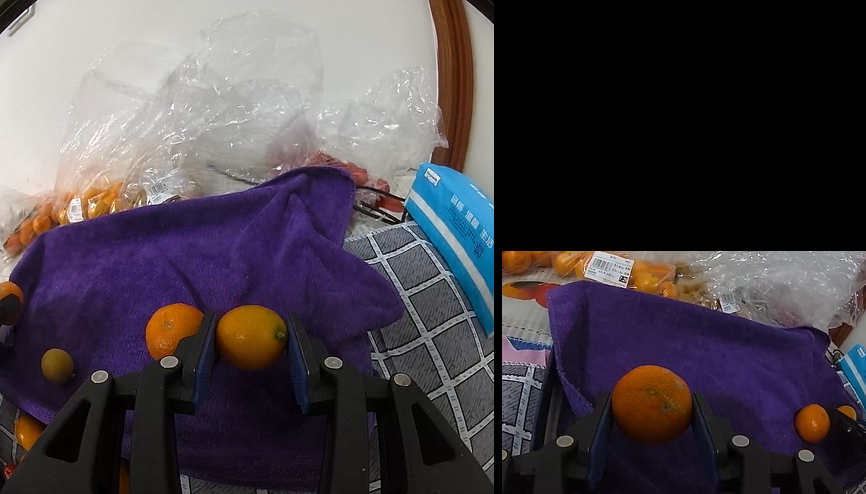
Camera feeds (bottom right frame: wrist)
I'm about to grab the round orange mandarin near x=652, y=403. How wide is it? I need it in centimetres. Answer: 3.9cm
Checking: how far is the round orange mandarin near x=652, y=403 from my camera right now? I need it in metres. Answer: 0.098m
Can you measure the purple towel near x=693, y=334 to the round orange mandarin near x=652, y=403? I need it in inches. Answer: 5.6in
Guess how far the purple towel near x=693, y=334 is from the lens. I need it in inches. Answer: 9.1in
